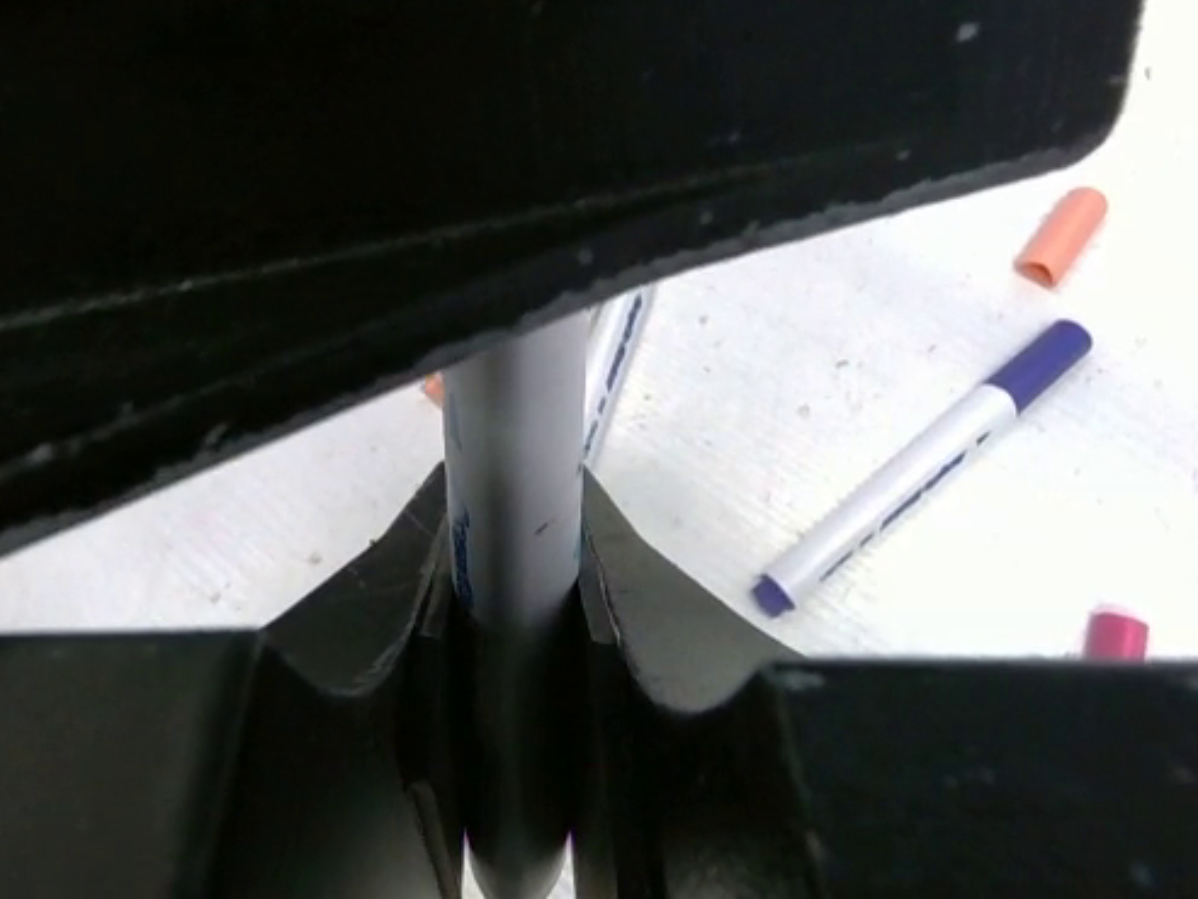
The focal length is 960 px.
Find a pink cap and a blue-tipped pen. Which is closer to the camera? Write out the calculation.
Pink cap: pixel (1116, 635), depth ≈ 25.4 cm
Blue-tipped pen: pixel (917, 467), depth ≈ 28.0 cm
Depths: 25.4 < 28.0
Answer: pink cap
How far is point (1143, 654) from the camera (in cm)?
25.2
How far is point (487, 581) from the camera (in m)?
0.09
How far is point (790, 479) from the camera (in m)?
0.29
